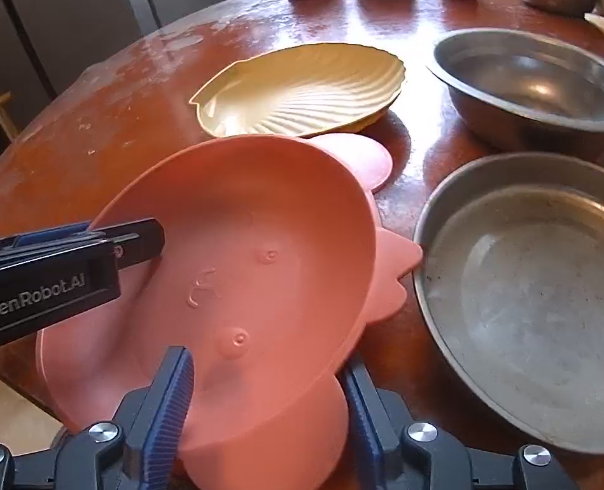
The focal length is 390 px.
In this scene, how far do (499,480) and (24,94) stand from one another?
1.575 m

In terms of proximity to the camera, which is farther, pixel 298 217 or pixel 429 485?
pixel 298 217

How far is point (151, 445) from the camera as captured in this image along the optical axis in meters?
0.073

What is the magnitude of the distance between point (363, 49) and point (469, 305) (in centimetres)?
21.5

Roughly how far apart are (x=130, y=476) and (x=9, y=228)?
263mm

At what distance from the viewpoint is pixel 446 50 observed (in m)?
0.223

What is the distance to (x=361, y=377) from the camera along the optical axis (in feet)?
0.336

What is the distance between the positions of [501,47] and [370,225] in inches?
8.05

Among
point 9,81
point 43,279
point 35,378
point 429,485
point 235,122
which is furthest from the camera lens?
point 9,81

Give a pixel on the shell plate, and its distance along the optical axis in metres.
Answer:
(307, 91), 0.276 metres

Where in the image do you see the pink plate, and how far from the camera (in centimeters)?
(249, 278), 16.2 centimeters

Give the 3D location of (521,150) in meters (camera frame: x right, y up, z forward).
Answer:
(0.114, 0.049, 0.177)

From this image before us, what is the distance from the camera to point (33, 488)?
55 millimetres

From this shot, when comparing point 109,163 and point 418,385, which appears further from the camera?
point 109,163

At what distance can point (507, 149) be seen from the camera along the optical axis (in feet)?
0.607

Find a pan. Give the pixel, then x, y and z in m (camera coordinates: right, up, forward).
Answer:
[568, 304], at (0.107, -0.023, 0.130)

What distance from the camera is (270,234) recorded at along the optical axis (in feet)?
0.569

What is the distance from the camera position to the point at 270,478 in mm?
87

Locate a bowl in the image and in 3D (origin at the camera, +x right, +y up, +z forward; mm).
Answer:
(539,91), at (171, 109, 227)

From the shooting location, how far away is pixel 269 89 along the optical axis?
0.284 m

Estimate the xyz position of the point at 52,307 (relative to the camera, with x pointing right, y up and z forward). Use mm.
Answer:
(-64, -16, 85)
